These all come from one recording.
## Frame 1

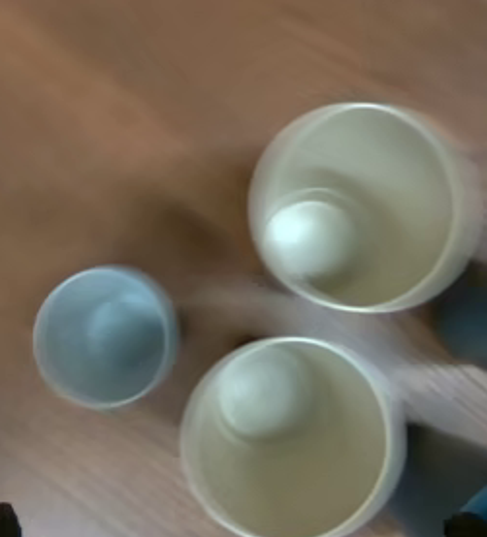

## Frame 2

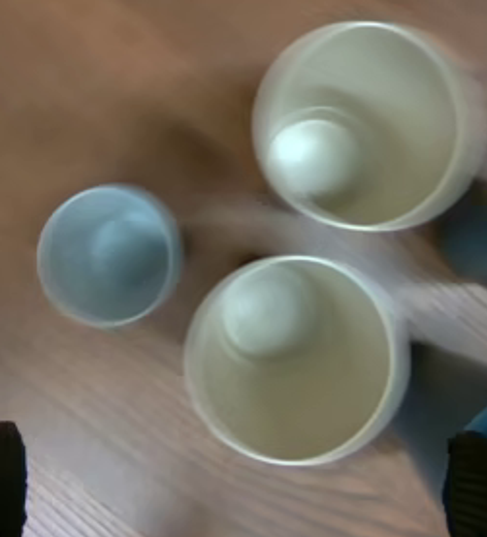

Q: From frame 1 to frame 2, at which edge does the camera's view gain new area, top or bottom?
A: bottom
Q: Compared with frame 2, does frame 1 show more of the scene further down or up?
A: up
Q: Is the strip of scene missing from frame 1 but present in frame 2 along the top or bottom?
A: bottom
